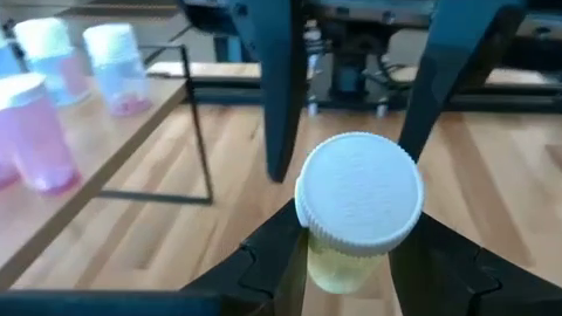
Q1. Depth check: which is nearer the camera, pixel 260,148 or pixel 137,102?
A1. Pixel 137,102.

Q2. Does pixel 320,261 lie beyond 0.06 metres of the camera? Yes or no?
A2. Yes.

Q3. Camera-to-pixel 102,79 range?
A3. Approximately 0.293 metres.

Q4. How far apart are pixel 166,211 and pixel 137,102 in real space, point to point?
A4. Approximately 0.151 metres.

